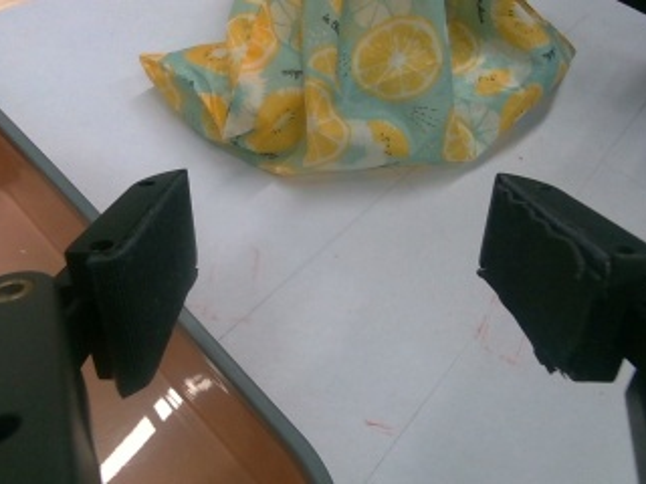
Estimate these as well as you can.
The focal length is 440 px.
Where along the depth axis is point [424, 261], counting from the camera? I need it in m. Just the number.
0.259

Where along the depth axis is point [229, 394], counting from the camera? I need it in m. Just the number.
0.126

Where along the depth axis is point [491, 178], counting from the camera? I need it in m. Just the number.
0.303

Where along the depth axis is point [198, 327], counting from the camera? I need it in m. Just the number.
0.125

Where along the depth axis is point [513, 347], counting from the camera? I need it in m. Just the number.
0.238

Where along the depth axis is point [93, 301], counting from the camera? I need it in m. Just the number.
0.076

